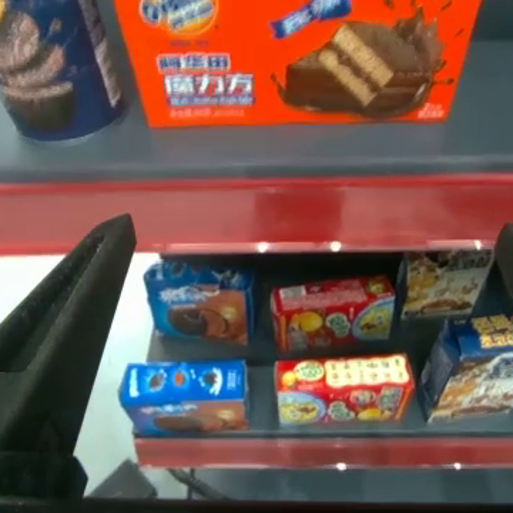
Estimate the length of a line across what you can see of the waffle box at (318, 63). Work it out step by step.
True size ≈ 16.7 cm
Edges: (133, 63), (462, 63)
Size in the image = 462 − 133 = 329 px
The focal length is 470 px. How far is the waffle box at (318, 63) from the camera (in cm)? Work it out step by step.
Depth = focal length × true size ÷ size in the image = 470 × 16.7 ÷ 329 = 23.9 cm
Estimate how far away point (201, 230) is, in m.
0.25
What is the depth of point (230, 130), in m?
0.26
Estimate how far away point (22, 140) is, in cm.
26.4
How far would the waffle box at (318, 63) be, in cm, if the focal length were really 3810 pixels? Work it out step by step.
Depth = focal length × true size ÷ size in the image = 3810 × 16.7 ÷ 329 = 193.4 cm
